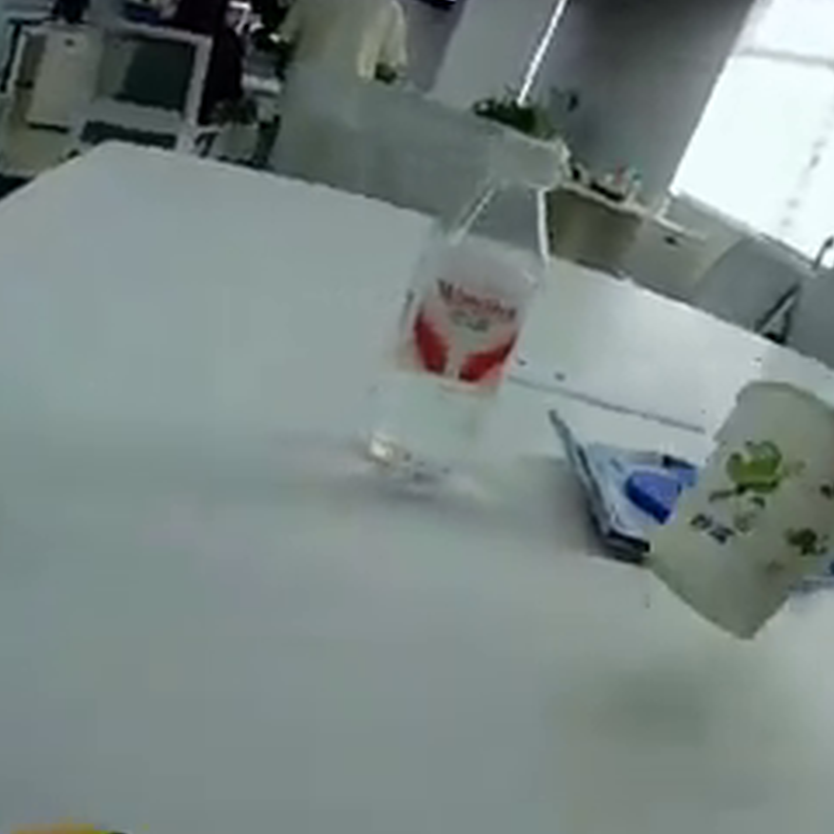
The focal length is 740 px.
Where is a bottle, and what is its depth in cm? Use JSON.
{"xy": [470, 290], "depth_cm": 30.1}
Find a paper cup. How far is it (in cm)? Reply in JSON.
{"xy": [773, 509], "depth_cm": 26.2}
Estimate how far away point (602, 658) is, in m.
0.304
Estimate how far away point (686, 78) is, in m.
4.461
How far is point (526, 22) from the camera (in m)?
5.070
